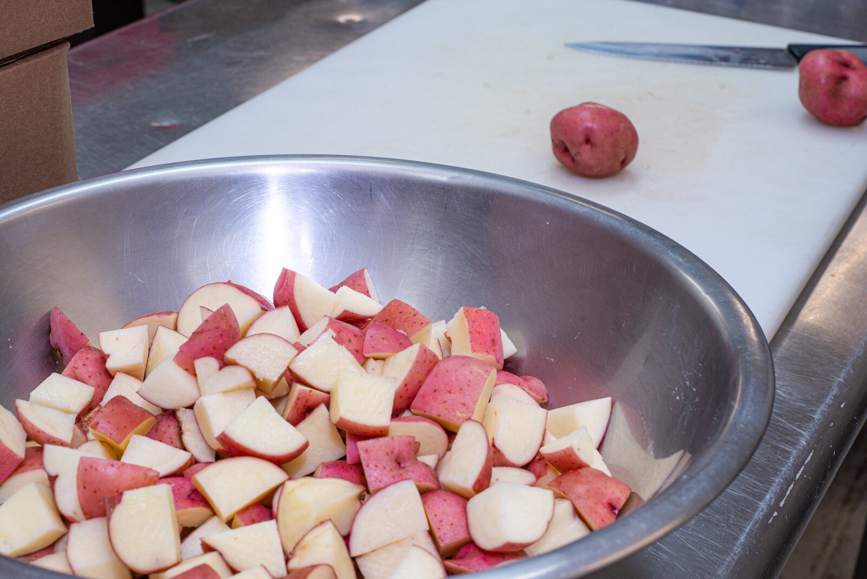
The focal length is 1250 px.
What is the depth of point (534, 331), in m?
0.751
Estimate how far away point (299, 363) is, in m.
0.668
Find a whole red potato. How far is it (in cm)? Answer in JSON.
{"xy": [593, 140], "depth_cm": 92.4}
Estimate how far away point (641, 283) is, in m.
0.694
